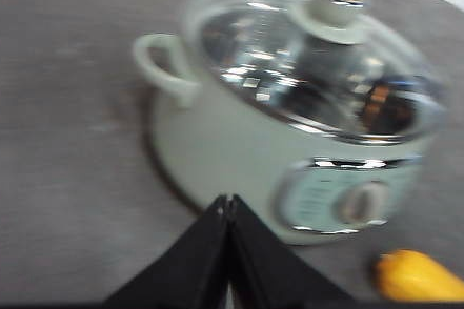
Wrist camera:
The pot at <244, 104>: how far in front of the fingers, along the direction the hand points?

about 201 mm

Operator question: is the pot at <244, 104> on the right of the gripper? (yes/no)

yes

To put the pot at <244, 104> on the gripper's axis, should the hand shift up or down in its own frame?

down

